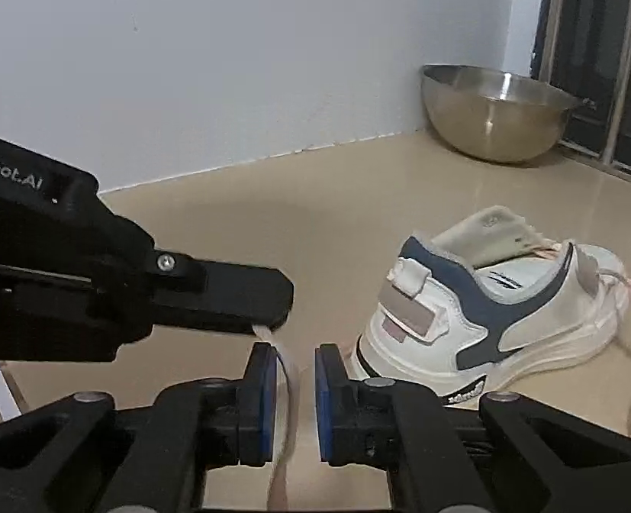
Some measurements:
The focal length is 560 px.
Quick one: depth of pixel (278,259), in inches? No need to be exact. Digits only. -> 18
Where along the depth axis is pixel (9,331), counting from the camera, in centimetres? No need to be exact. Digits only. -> 16
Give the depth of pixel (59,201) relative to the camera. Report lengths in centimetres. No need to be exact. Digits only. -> 14
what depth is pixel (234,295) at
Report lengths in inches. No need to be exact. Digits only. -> 7
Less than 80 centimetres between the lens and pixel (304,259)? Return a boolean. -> true
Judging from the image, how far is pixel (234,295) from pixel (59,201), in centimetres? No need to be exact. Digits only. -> 6
